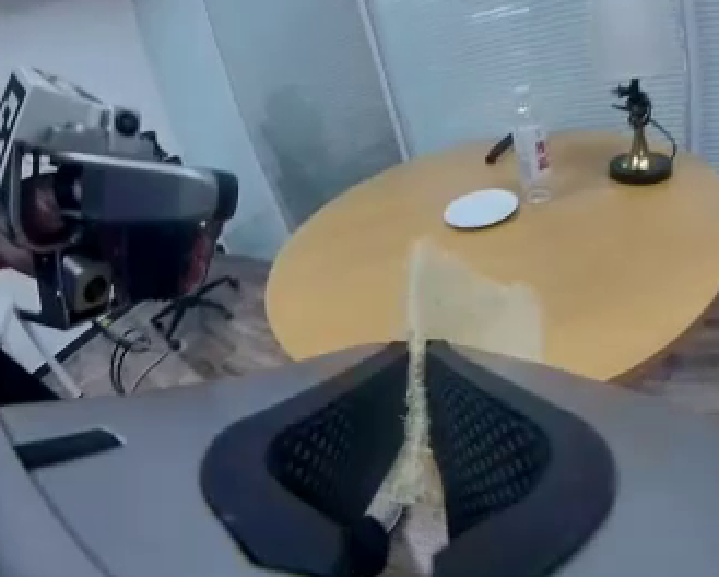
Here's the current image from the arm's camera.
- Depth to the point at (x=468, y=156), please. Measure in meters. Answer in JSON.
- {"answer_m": 0.917}
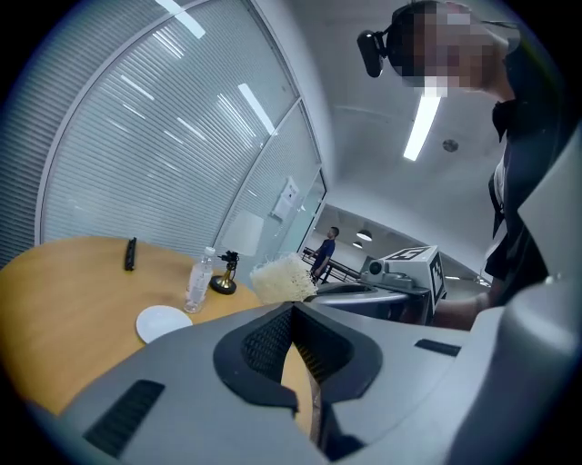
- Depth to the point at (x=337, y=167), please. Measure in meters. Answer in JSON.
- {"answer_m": 2.563}
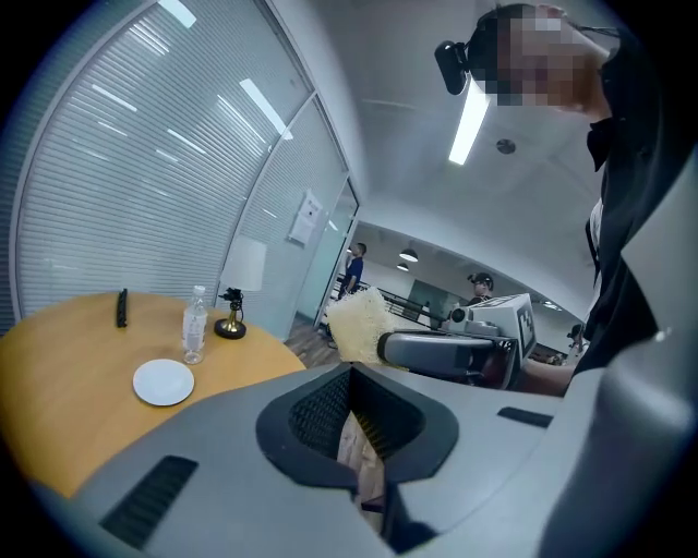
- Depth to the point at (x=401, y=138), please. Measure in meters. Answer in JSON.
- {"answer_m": 1.743}
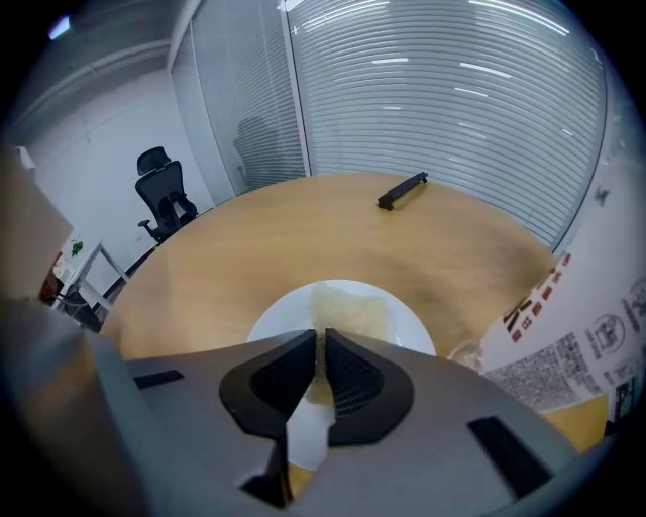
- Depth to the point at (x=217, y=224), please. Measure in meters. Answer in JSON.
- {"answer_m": 0.324}
